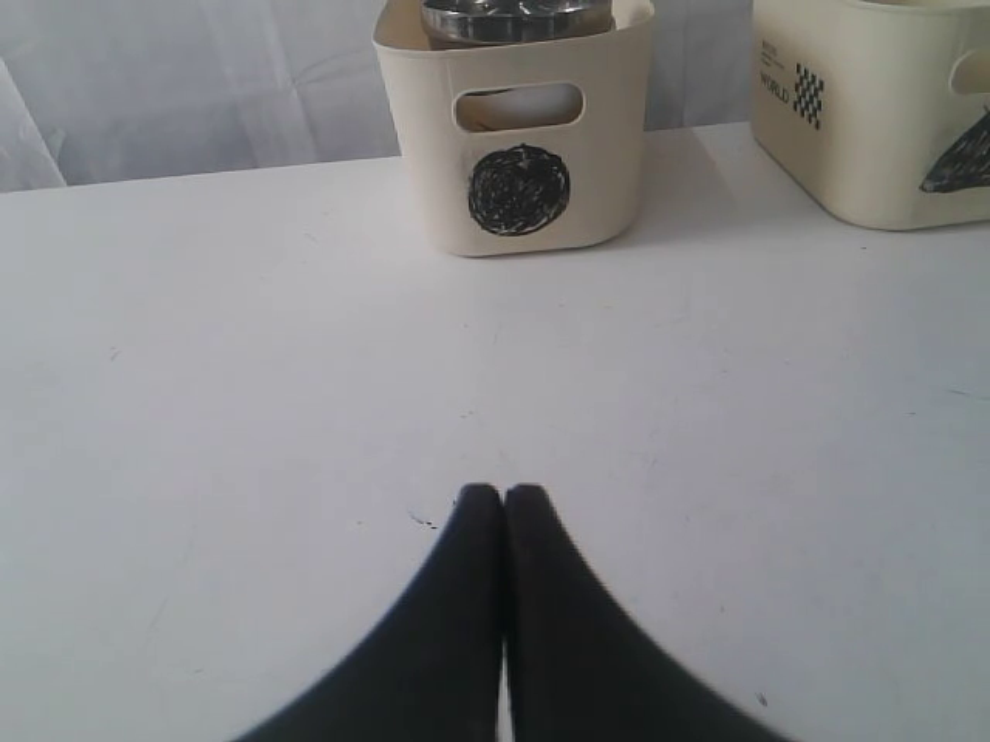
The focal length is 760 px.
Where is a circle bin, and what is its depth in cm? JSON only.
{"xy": [520, 135], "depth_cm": 46.7}
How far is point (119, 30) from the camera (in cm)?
71.7
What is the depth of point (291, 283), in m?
0.530
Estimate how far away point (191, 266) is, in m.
0.565
